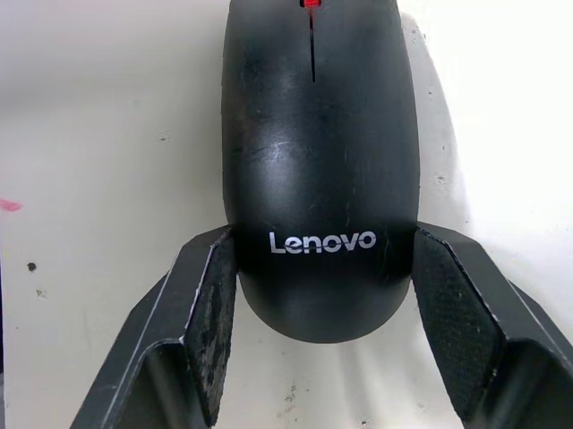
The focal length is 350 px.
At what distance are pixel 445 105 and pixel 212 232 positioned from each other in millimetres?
94

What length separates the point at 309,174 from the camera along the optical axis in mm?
85

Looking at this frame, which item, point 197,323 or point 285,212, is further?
point 285,212

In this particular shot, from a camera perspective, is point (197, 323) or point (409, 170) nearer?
point (197, 323)

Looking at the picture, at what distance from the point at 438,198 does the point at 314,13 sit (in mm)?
72

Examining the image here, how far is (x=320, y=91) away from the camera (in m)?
0.09

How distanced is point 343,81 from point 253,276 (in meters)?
0.06

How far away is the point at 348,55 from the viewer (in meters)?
0.09

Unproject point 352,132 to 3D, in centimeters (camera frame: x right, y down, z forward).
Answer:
(1.6, -2.0, 8.7)

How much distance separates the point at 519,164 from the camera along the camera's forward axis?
120mm

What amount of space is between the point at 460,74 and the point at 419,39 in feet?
0.07

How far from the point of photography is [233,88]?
0.10m

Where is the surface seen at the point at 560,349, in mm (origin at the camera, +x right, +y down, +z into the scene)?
(43, 21, 54)

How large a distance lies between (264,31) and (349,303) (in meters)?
0.07

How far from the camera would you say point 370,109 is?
89 millimetres

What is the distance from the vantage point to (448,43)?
0.13 m

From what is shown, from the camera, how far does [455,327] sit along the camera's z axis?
0.226ft

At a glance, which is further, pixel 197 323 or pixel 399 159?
pixel 399 159

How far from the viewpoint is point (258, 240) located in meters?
0.09

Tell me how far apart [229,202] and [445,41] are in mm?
100

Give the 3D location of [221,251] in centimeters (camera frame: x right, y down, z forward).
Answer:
(-1.5, 0.9, 8.2)
